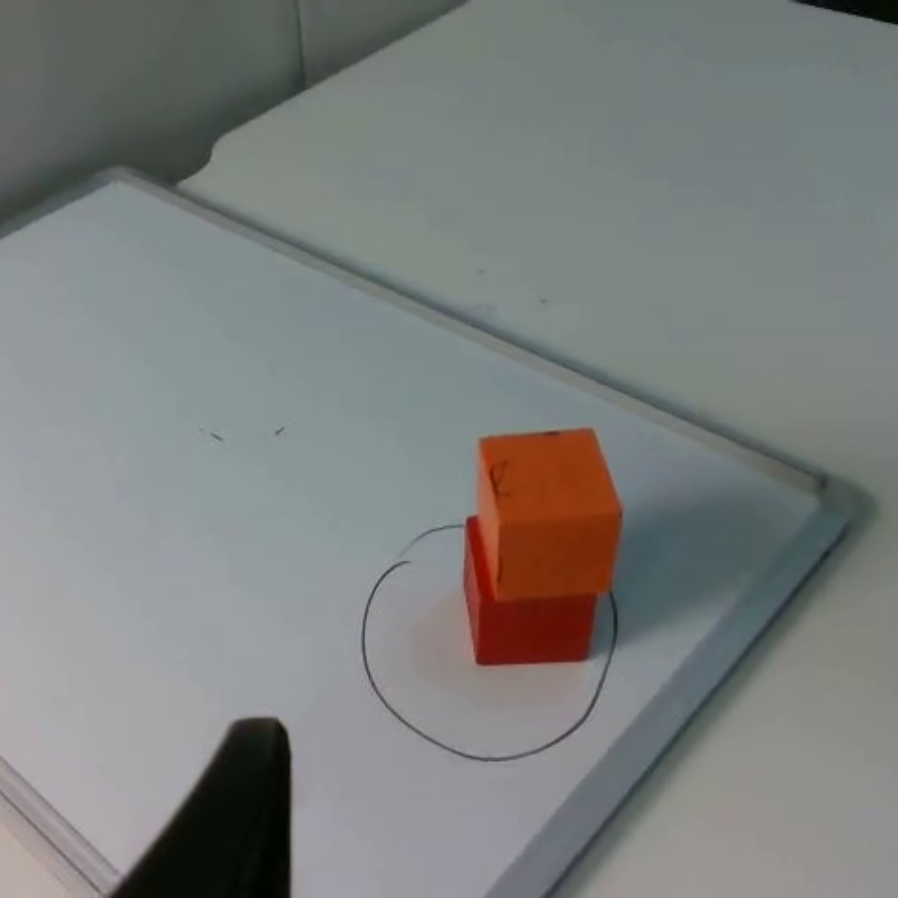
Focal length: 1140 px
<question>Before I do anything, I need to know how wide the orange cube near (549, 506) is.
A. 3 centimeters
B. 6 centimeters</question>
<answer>B.</answer>
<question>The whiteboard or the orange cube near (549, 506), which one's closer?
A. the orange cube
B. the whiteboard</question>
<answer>A.</answer>
